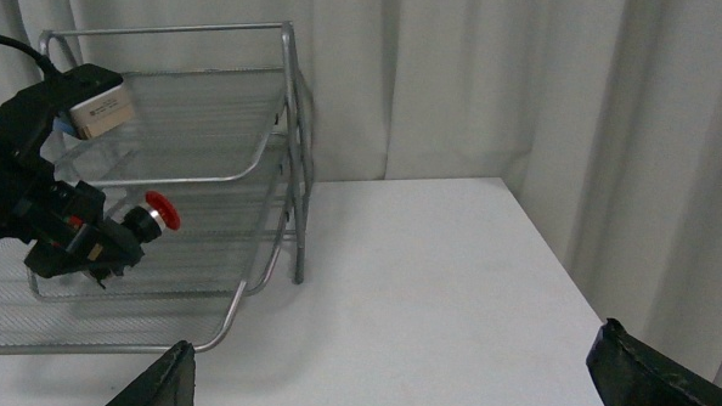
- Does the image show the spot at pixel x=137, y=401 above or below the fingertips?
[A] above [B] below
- [B] below
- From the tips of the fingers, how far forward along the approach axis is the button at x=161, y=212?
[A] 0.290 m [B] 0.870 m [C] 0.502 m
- [A] 0.290 m
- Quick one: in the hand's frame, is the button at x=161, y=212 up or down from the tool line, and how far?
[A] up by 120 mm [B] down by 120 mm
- [B] down by 120 mm
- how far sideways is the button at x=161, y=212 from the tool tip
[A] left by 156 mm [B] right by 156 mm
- [A] left by 156 mm
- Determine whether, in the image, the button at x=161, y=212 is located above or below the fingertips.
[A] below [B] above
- [B] above
